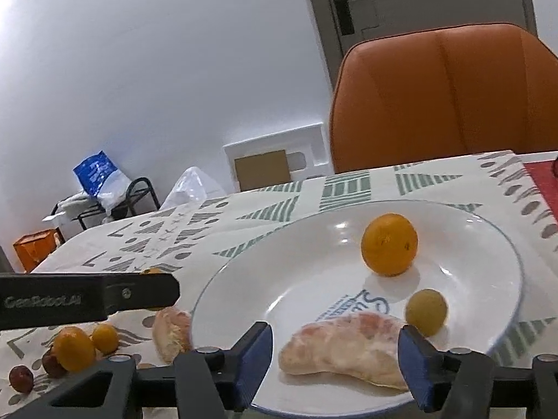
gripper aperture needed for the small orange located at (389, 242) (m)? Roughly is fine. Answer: About 0.04 m.
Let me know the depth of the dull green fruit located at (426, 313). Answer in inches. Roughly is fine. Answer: About 9 in.
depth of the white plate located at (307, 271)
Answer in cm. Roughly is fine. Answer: About 31 cm.
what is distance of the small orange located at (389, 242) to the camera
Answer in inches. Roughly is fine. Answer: About 11 in.
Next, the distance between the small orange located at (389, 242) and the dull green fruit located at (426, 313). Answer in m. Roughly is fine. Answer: About 0.06 m.
